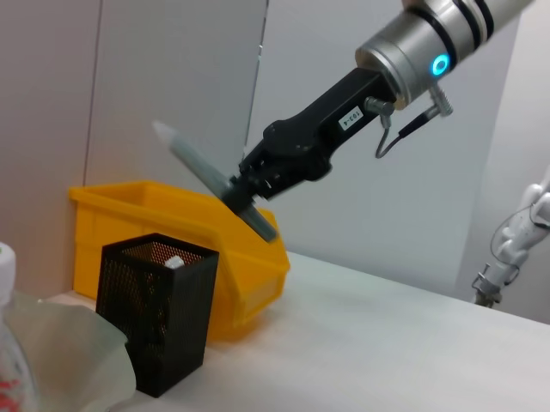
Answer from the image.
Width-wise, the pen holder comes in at 9.7 cm.
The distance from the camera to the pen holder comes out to 41.2 cm.
